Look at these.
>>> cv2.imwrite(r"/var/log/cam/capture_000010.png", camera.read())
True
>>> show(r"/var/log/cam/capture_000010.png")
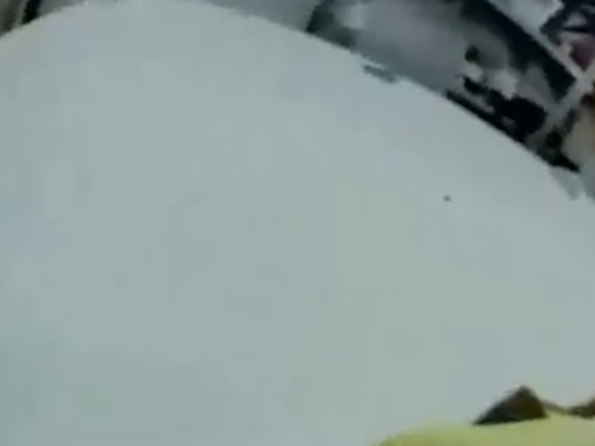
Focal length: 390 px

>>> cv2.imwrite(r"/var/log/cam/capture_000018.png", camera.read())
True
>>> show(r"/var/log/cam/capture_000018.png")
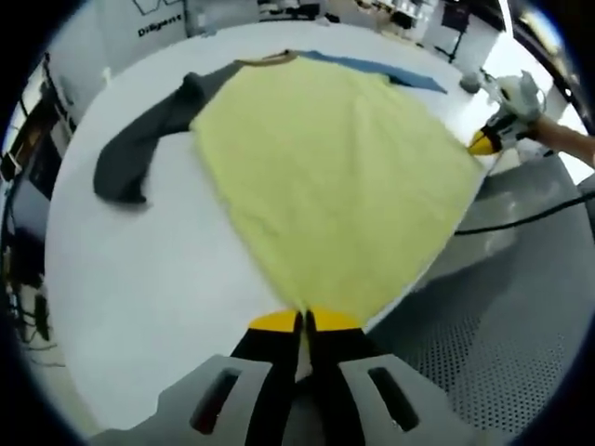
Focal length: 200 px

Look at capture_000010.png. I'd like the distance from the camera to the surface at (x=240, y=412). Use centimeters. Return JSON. {"answer_cm": 12.7}
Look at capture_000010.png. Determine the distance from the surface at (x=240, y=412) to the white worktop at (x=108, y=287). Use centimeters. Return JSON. {"answer_cm": 7.4}
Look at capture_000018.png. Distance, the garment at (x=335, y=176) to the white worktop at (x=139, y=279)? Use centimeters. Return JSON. {"answer_cm": 21.6}
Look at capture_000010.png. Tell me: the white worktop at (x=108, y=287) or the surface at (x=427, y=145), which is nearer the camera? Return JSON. {"answer": "white worktop at (x=108, y=287)"}
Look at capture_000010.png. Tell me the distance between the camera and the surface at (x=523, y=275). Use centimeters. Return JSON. {"answer_cm": 31.0}
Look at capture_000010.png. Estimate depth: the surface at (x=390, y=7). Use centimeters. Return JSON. {"answer_cm": 148.4}
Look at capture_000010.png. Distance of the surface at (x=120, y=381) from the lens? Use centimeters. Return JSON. {"answer_cm": 11.9}
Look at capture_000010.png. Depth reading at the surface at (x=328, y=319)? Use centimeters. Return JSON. {"answer_cm": 18.0}
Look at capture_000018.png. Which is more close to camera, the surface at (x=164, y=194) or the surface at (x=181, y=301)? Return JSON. {"answer": "surface at (x=181, y=301)"}
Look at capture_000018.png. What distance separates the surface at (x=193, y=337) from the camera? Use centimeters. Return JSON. {"answer_cm": 11.8}
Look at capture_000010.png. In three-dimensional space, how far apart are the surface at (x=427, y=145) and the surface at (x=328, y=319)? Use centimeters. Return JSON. {"answer_cm": 37.4}
